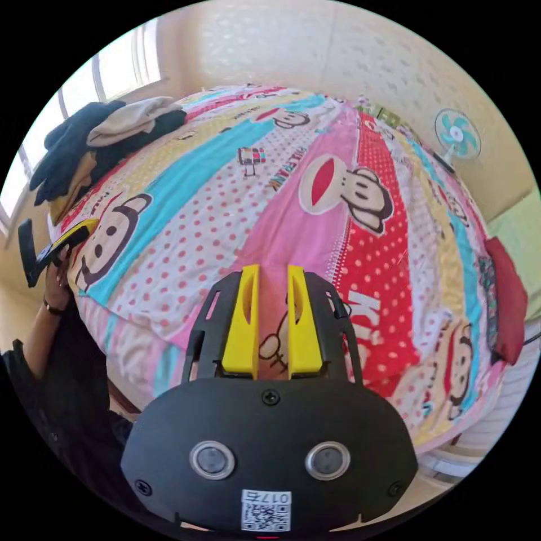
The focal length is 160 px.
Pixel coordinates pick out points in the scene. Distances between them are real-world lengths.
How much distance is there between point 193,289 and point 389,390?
0.221 meters

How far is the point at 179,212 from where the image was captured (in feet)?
0.599

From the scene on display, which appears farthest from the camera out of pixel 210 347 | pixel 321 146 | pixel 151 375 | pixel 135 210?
pixel 321 146

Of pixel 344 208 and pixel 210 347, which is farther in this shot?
pixel 344 208

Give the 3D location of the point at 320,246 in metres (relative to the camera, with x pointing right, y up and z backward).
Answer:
(0.057, 0.033, -0.170)

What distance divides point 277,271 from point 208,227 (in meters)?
0.100

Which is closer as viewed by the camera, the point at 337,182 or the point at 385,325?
the point at 385,325

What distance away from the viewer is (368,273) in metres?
0.158

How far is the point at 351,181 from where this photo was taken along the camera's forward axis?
0.231m

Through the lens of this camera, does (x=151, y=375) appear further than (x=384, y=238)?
No

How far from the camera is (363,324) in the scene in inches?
5.24

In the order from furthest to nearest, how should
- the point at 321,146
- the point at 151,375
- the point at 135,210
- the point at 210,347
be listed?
the point at 321,146 > the point at 135,210 > the point at 151,375 > the point at 210,347

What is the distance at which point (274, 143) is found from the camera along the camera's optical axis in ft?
0.888

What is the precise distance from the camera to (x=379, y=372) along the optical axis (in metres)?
0.114

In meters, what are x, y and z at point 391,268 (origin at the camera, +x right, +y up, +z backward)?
(0.154, 0.009, -0.166)

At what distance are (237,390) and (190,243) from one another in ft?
0.539

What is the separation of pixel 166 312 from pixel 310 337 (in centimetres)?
13.6

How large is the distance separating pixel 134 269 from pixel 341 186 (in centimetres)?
32.0

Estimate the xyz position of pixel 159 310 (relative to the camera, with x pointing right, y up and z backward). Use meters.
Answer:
(-0.111, -0.034, -0.133)

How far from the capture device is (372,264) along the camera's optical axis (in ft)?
0.540

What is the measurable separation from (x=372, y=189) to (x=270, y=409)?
33.6 cm

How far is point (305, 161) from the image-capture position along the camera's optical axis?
25.1cm

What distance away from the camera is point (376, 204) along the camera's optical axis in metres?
0.213
